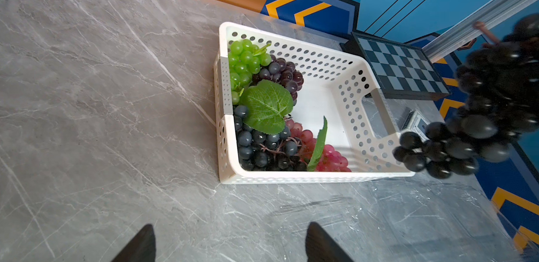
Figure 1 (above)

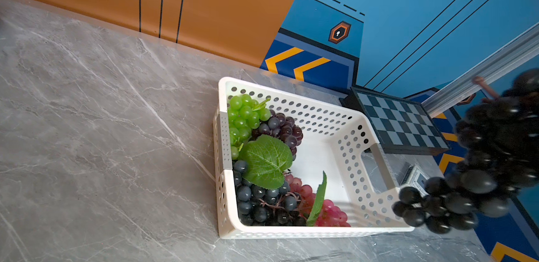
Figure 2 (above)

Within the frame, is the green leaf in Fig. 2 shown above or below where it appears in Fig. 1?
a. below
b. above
a.
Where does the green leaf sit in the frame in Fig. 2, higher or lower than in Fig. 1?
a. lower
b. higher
a.
